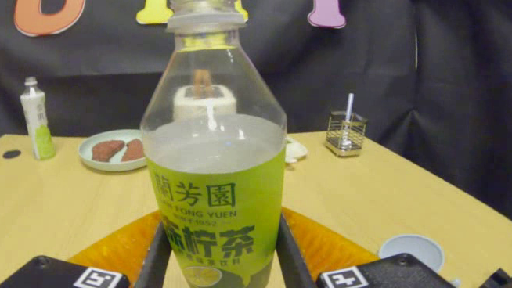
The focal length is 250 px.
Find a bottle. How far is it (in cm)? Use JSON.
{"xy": [213, 120], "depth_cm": 9.4}
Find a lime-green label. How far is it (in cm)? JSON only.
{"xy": [220, 207], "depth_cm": 9.2}
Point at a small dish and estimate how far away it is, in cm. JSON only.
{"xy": [112, 166], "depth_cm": 44.0}
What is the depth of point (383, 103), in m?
0.851
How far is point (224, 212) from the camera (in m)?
0.093
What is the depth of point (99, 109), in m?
0.680
